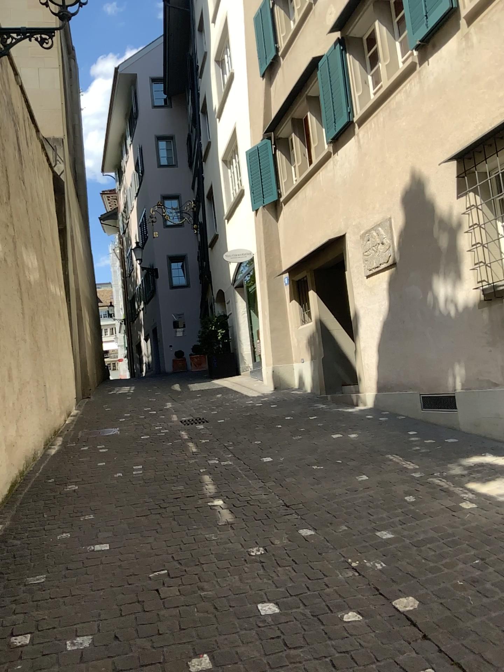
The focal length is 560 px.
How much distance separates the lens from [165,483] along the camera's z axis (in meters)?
4.82

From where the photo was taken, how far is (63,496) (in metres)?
4.56

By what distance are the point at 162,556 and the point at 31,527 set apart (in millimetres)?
1150

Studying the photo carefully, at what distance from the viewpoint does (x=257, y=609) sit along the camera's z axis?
8.93 ft

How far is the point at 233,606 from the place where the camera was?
9.05ft

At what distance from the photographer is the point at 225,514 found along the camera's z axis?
13.2ft

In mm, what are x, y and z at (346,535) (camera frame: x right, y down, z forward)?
(593, 1277, 3553)

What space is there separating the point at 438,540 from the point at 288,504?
1180 millimetres

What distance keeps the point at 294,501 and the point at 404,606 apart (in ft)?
5.26

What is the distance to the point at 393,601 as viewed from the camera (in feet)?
8.98

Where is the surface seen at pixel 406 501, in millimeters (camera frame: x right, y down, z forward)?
(1111, 1208, 4047)

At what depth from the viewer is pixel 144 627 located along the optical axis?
2.61 m

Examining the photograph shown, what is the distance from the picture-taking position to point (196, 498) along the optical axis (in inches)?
173

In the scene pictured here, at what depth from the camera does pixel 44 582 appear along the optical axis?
3.10 meters

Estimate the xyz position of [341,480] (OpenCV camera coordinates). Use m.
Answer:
(0.73, 1.21, 4.64)
